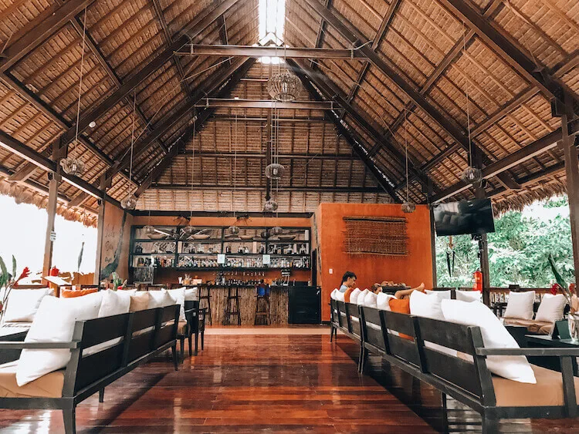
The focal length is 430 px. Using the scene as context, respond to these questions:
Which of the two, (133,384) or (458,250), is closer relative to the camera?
(133,384)

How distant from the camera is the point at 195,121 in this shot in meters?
11.9

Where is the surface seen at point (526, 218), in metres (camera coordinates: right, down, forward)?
(7.85, 0.05, 14.10)

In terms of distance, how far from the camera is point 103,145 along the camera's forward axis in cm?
961

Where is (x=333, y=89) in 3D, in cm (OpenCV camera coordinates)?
(108, -316, 1052)

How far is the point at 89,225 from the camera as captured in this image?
39.7 feet

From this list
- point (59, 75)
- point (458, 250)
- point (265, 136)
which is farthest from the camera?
point (458, 250)

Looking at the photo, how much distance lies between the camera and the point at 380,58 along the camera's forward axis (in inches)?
331

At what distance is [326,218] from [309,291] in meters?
1.86

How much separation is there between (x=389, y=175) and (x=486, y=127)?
195 inches

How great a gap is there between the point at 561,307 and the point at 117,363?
5110mm

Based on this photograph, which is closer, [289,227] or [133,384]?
[133,384]

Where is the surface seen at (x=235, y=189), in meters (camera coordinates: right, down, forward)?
(-1.67, -0.86, 13.24)

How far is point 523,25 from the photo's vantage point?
584 cm

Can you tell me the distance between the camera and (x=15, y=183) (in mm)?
8602

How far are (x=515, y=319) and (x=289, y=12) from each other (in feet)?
24.2

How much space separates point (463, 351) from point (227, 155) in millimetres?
11085

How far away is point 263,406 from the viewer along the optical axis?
10.4ft

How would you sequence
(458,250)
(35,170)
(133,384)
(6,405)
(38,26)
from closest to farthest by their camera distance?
(6,405), (133,384), (38,26), (35,170), (458,250)

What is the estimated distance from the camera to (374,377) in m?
4.14

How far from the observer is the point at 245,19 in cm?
938

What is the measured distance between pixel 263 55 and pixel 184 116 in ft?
12.5
